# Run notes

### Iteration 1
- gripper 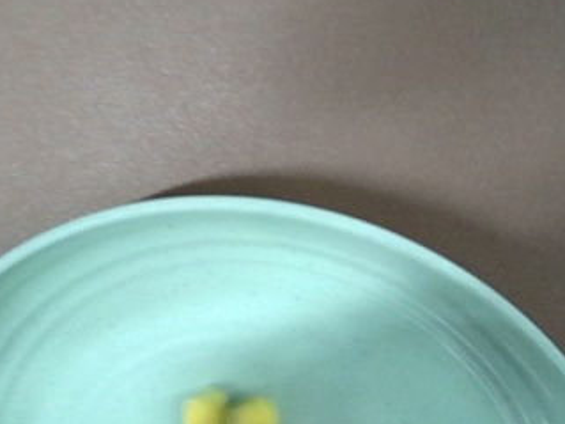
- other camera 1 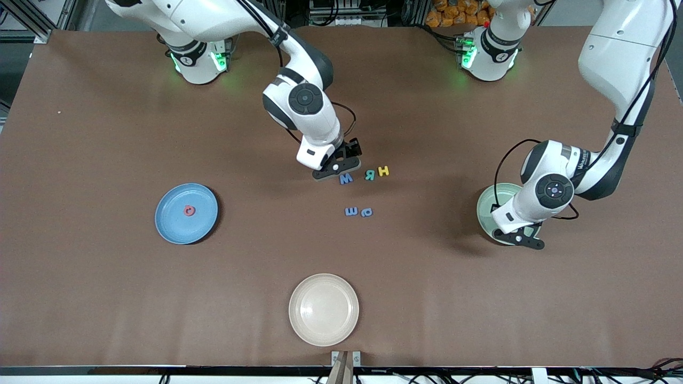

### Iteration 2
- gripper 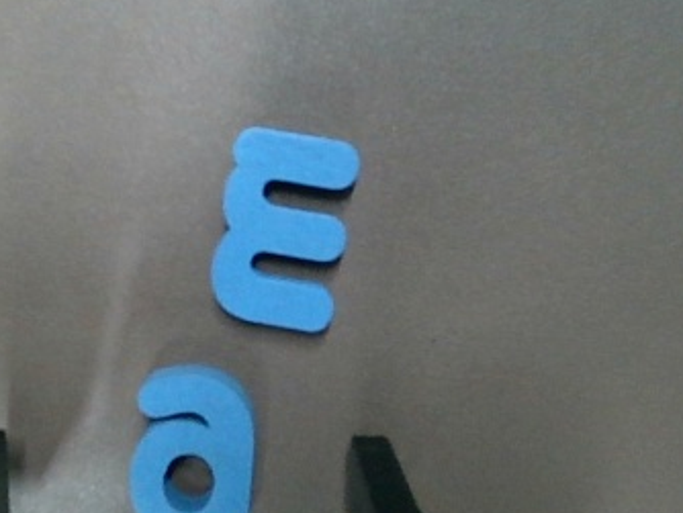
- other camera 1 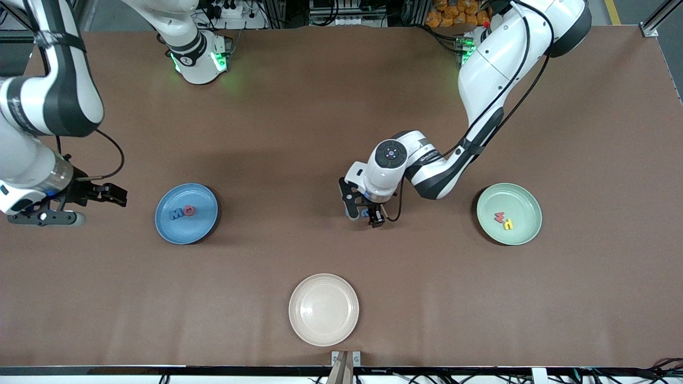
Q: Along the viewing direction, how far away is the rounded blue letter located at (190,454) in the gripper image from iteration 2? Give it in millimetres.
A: 159
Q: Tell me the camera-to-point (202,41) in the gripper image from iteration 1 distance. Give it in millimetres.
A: 169
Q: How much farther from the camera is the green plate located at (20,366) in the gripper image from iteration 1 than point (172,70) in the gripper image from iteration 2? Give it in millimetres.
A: 33
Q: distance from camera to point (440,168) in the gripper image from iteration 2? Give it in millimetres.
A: 158
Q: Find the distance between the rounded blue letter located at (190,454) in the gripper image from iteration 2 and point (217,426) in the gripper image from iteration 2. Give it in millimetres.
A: 11
